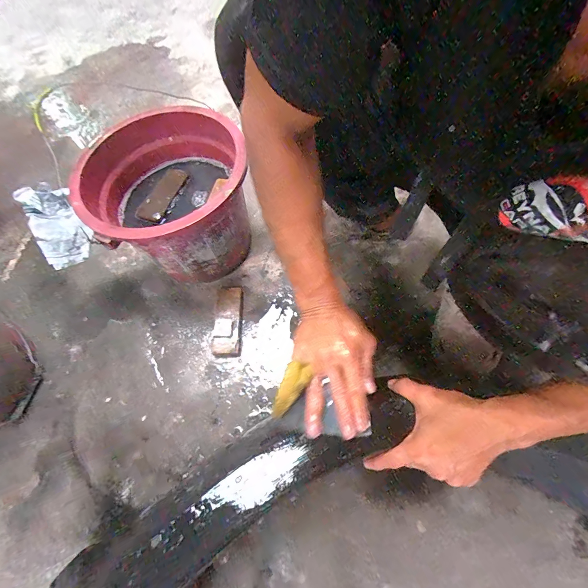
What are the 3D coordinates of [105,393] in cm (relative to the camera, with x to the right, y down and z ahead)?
(-34.8, 18.3, 57.3)

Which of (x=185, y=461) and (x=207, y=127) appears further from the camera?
(x=207, y=127)

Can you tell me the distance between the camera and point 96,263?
704 millimetres

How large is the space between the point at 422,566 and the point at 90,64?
1577 millimetres

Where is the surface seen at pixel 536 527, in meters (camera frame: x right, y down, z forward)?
(0.349, 0.336, 0.448)

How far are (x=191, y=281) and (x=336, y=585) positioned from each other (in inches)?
21.63

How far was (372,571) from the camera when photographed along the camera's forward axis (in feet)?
1.434

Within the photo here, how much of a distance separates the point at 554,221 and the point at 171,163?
0.632 m

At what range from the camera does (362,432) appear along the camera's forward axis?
34.6 centimetres

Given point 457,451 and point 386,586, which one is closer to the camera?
point 457,451

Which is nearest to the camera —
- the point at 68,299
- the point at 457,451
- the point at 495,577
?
the point at 457,451

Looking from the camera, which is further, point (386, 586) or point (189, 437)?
point (189, 437)

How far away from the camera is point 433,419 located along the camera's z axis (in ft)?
1.100

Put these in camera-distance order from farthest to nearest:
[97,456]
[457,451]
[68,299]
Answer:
[68,299]
[97,456]
[457,451]

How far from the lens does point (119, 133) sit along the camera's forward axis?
1.820 ft

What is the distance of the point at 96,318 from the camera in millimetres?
626

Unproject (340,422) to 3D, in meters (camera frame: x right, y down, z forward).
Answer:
(0.052, 0.143, 0.346)

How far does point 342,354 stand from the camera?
1.195 feet

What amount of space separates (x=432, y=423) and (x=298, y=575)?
1.022 feet

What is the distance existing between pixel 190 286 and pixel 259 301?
0.151 m

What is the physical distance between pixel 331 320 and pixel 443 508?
0.343 metres

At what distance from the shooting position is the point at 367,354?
373mm

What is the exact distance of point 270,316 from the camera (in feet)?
1.937
